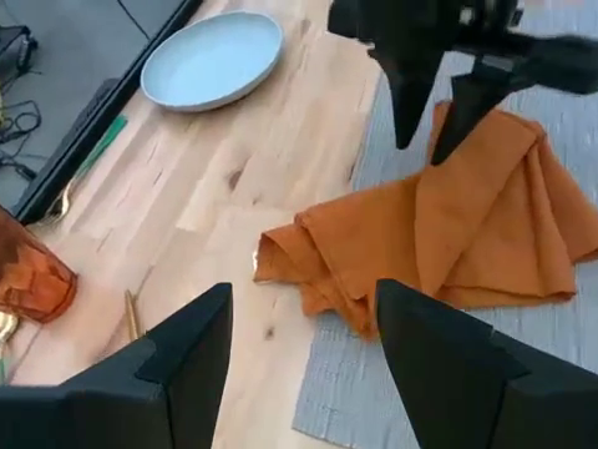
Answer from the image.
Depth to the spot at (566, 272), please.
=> 294 millimeters.
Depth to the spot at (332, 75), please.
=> 489 millimeters.
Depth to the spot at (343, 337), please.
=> 312 millimeters.
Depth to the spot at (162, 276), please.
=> 376 millimeters.
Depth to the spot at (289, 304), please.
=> 336 millimeters.
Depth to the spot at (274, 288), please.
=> 346 millimeters.
